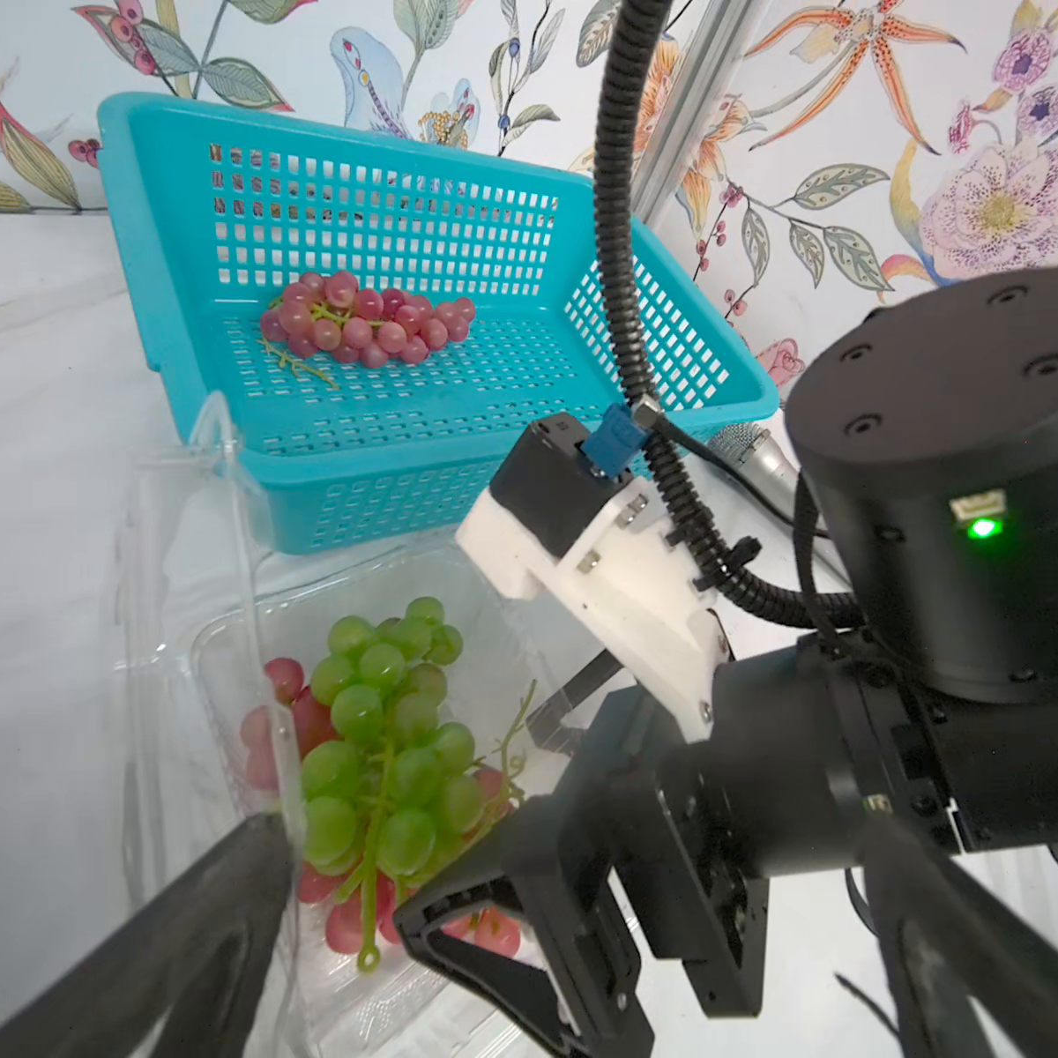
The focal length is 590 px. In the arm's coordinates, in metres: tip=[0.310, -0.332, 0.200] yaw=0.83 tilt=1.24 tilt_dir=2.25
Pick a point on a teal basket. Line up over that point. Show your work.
Teal basket: pixel (246, 200)
Spot straight below the gripper: (461, 933)
Error right in the image ≈ -0.167 m
Error up in the image ≈ 0.350 m
Image right, in the arm's axes = (cos(yaw), sin(yaw)) = (cos(0.83), sin(0.83)) = (0.675, 0.738)
Image up, in the arm's axes = (-sin(yaw), cos(yaw)) = (-0.738, 0.675)
Move = error right × image right + error up × image up = -0.167 × (0.675, 0.738) + 0.350 × (-0.738, 0.675) = (-0.371, 0.113) m
Target = tip + move = (0.310, -0.332) + (-0.371, 0.113) = (-0.061, -0.219) m
Distance to move = √((-0.371)² + 0.113²) = 0.388 m
Lined up before moving (within 0.02 m)? 0.388 ≥ 0.02, so no
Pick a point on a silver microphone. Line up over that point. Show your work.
Silver microphone: pixel (770, 460)
Spot straight below the gripper: (461, 933)
Error right in the image ≈ 0.230 m
Error up in the image ≈ 0.324 m
Image right, in the arm's axes = (cos(yaw), sin(yaw)) = (cos(0.83), sin(0.83)) = (0.675, 0.738)
Image up, in the arm's axes = (-sin(yaw), cos(yaw)) = (-0.738, 0.675)
Move = error right × image right + error up × image up = 0.230 × (0.675, 0.738) + 0.324 × (-0.738, 0.675) = (-0.084, 0.388) m
Target = tip + move = (0.310, -0.332) + (-0.084, 0.388) = (0.226, 0.056) m
Distance to move = √((-0.084)² + 0.388²) = 0.397 m
Lined up before moving (within 0.02 m)? 0.397 ≥ 0.02, so no
